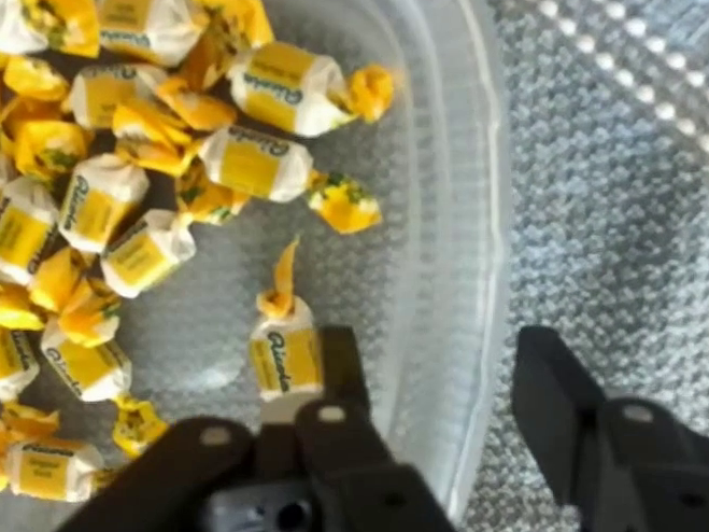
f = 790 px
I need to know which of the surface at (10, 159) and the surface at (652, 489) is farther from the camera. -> The surface at (10, 159)
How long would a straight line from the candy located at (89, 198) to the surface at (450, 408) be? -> 10.0 cm
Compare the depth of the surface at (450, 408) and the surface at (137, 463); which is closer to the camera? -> The surface at (137, 463)
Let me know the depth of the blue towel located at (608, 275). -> 18.4 cm
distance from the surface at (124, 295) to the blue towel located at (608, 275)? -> 11.3 cm
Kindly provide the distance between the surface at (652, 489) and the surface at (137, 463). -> 7.0 cm
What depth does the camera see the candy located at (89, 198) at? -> 18.2 cm
